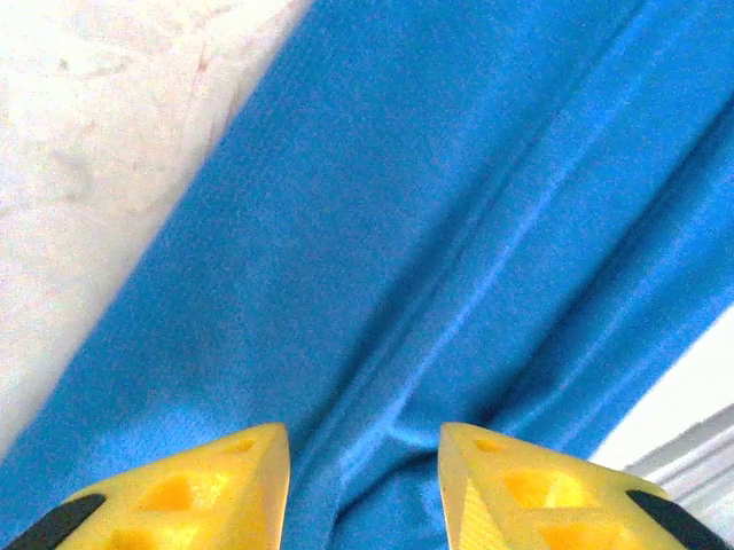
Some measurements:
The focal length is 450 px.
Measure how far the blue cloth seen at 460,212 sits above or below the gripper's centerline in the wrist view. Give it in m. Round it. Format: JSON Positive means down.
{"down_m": -0.03}
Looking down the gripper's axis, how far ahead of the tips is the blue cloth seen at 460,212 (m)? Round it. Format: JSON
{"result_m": 0.05}
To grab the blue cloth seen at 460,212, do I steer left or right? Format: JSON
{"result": "right"}
